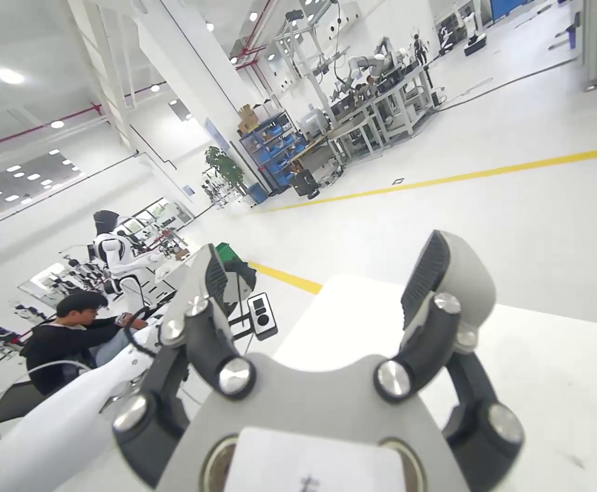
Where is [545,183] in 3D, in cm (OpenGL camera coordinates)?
(148.8, 30.1, -135.0)

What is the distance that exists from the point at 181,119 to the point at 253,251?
5.687 meters

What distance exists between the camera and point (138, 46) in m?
4.638

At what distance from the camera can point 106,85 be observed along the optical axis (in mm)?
4758

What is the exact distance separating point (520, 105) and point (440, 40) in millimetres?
4609

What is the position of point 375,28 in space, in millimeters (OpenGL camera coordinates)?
(1286, 4380, -4508)

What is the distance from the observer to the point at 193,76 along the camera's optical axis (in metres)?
4.618

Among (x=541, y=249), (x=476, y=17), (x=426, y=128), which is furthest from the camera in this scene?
(x=476, y=17)

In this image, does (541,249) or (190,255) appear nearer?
(541,249)

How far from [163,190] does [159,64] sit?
3182mm

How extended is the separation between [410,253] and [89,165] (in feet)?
25.849

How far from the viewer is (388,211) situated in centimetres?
211.5

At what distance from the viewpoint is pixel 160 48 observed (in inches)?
165.92

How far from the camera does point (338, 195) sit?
324.4 centimetres

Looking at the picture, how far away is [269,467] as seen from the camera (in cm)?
4.2

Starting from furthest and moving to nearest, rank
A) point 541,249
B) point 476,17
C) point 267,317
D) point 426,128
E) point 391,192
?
point 476,17, point 426,128, point 391,192, point 541,249, point 267,317

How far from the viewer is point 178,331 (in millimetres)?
75

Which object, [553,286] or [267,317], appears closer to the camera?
[267,317]

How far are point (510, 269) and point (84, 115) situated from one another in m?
8.717

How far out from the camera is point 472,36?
5.086 m

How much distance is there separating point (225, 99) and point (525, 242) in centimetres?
608.4

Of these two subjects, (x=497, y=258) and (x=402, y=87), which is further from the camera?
(x=402, y=87)

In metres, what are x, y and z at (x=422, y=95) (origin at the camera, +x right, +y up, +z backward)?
(1.985, 2.517, -3.872)
